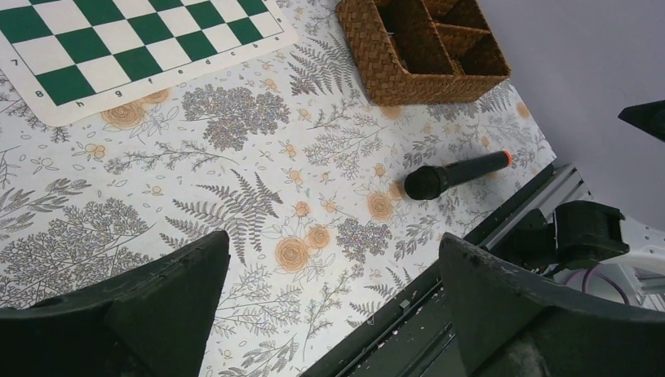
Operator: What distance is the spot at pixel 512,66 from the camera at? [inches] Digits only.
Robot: 30.5
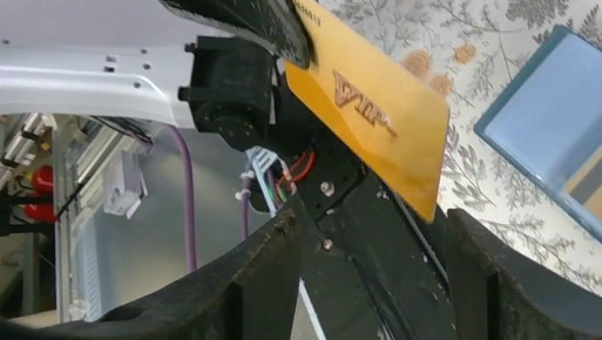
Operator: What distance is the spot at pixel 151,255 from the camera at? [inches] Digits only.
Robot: 28.2
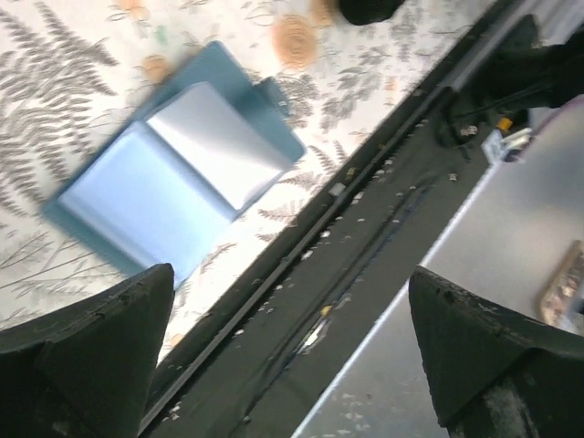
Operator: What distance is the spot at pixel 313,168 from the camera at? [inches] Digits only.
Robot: 13.4
